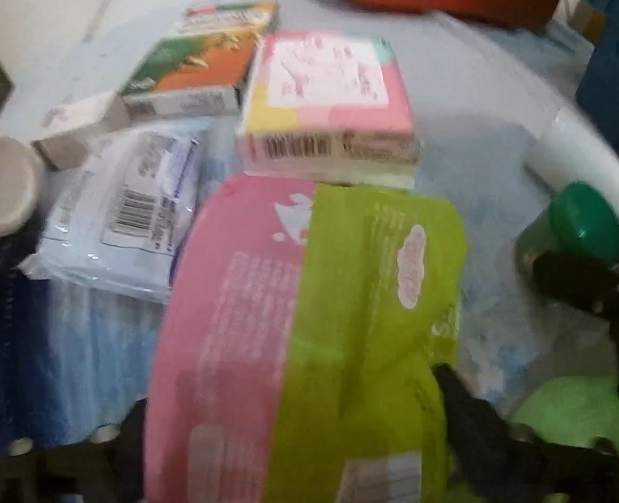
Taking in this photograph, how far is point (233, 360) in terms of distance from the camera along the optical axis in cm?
7.3

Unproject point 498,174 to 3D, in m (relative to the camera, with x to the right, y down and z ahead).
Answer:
(0.103, -0.044, 0.156)

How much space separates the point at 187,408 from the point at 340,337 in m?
0.041

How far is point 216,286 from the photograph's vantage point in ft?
0.269

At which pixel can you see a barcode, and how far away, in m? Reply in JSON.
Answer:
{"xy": [129, 215], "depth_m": 0.116}

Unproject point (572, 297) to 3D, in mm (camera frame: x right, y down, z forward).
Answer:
(96, 14, 91)

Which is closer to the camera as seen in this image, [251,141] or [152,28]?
[251,141]

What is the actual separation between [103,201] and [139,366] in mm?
68

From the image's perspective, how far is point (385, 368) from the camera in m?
0.078

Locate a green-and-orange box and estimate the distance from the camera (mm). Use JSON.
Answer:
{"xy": [199, 61], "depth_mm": 173}

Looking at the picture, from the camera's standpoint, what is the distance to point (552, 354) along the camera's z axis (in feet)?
0.370

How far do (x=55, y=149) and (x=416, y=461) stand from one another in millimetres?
229

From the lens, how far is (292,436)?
0.217 feet

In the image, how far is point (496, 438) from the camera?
0.061 metres

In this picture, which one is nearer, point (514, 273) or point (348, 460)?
point (348, 460)

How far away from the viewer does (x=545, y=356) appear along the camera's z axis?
113 mm

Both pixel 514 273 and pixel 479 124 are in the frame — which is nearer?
pixel 514 273

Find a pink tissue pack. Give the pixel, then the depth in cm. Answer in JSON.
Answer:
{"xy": [327, 98], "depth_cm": 11.5}

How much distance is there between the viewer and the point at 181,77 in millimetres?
165

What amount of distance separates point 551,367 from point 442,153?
0.396ft

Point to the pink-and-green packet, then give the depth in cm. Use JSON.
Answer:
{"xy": [311, 370], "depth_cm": 7.4}
